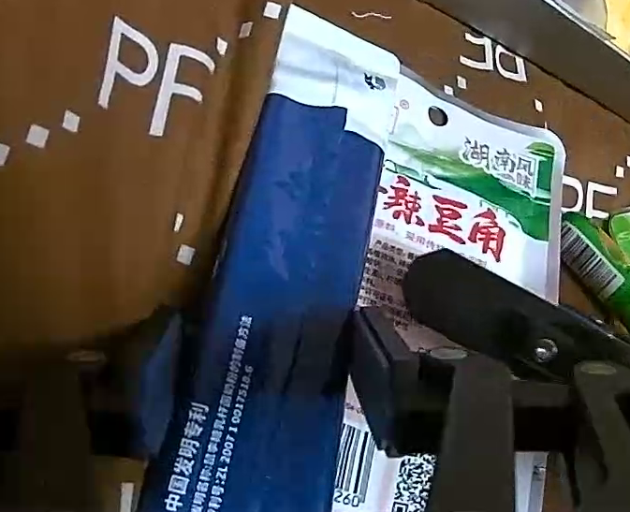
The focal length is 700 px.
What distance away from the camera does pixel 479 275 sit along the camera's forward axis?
17.0 centimetres

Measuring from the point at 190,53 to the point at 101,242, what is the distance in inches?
2.03

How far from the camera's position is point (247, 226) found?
0.151m

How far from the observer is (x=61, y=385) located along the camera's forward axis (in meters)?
0.093

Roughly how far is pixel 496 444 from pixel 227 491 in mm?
68

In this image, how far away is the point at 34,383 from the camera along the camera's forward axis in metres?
0.093

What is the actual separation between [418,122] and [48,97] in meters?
0.110

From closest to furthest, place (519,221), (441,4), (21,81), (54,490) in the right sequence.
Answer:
(54,490) < (21,81) < (519,221) < (441,4)

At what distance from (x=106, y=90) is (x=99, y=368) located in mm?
64

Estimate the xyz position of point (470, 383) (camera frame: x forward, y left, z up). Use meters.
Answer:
(0.096, -0.022, -0.018)

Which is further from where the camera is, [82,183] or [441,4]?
[441,4]

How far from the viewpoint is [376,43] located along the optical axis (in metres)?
0.205

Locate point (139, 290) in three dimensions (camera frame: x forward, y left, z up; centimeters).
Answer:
(13.6, 3.5, -0.7)

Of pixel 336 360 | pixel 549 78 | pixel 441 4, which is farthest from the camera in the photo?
pixel 549 78

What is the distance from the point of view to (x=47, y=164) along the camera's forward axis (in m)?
0.127

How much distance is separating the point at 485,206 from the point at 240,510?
116 mm

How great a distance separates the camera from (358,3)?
8.14 inches

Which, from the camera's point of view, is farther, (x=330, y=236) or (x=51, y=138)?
(x=330, y=236)

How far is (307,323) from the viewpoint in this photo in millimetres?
148

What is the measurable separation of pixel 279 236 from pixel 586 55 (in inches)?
6.04

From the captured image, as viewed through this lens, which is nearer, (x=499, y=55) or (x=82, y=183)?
(x=82, y=183)

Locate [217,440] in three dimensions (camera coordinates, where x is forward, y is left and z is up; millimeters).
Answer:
(133, 19, -37)

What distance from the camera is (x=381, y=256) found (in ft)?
0.583
